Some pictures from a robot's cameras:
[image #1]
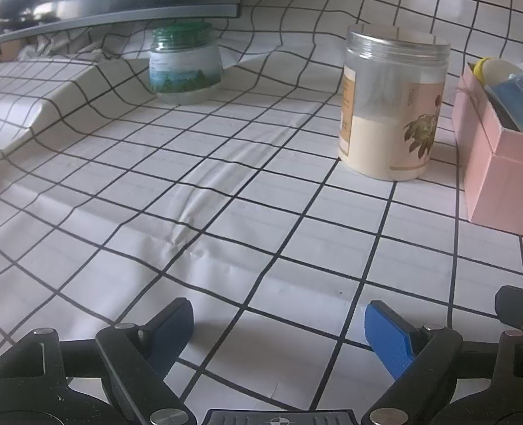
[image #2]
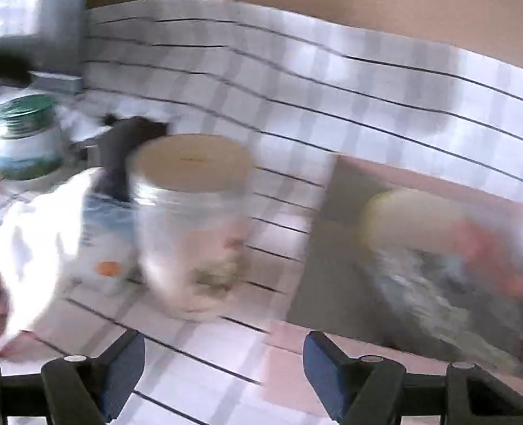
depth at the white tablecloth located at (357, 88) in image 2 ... 0.39 m
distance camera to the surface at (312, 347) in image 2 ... 0.12 m
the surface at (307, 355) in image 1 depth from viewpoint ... 0.15 m
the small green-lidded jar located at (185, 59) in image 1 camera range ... 0.36 m
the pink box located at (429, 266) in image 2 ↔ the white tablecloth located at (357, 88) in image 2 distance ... 0.21 m
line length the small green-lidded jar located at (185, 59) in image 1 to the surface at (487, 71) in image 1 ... 0.30 m
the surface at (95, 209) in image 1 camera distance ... 0.24 m
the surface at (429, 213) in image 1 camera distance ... 0.23 m
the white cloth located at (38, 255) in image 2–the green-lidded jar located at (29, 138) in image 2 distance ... 0.15 m
